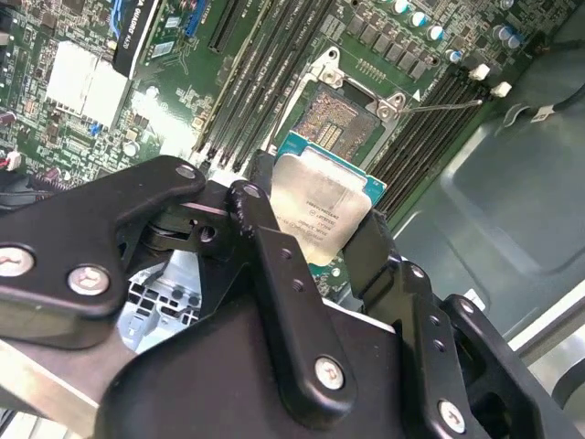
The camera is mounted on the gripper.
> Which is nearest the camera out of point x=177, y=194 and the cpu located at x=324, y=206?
point x=177, y=194
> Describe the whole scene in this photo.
A black robotic gripper with visible screws holds a silver processor above a green computer motherboard. The board has a processor socket, long dark memory slots and many small electronic components. A grey metal surface is visible on the right side.
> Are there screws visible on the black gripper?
Yes, there are.
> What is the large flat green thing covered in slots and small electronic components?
A computer motherboard
